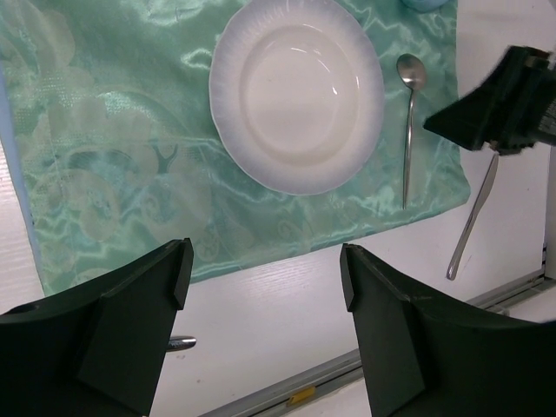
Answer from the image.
From the end effector fingertips to the spoon seen at [412, 71] it is 410 mm.
Relative to the gripper, the plate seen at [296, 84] is on the right.
The photo places the plate at a depth of 383 mm.
